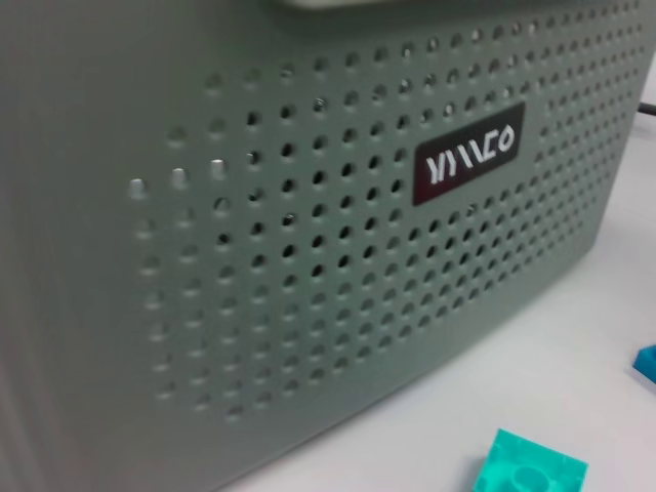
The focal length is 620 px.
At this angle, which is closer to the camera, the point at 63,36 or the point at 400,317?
the point at 63,36

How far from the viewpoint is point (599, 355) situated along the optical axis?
0.287 metres

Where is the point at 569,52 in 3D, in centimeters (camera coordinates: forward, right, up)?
(23.1, 9.1, 7.2)

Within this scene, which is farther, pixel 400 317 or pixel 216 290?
pixel 400 317

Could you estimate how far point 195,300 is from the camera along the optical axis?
16.5cm

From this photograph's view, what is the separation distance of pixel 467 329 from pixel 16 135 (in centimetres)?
19.8

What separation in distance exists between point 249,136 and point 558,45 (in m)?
0.130

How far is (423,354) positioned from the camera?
0.250 m

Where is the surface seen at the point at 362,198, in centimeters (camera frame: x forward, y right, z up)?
(18.7, 1.2, 1.6)

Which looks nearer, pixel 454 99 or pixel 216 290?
pixel 216 290

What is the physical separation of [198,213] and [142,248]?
0.016m

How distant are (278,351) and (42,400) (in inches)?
2.66

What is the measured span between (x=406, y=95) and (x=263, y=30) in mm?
55

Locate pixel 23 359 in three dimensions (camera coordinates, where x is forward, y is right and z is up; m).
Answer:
(0.148, -0.070, -0.025)

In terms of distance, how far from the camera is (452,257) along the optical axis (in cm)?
23.3

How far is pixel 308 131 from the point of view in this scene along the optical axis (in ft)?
0.539

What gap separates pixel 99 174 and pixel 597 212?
271 millimetres

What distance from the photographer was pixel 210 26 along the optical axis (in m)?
0.135

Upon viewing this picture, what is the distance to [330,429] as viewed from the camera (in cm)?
23.9

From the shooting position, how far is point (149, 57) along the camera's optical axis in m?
0.130

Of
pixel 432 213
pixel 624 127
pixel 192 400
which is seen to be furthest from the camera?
pixel 624 127

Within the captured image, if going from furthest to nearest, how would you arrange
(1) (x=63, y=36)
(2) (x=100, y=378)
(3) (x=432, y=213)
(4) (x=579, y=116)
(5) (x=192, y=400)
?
1. (4) (x=579, y=116)
2. (3) (x=432, y=213)
3. (5) (x=192, y=400)
4. (2) (x=100, y=378)
5. (1) (x=63, y=36)

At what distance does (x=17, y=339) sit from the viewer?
0.144 metres
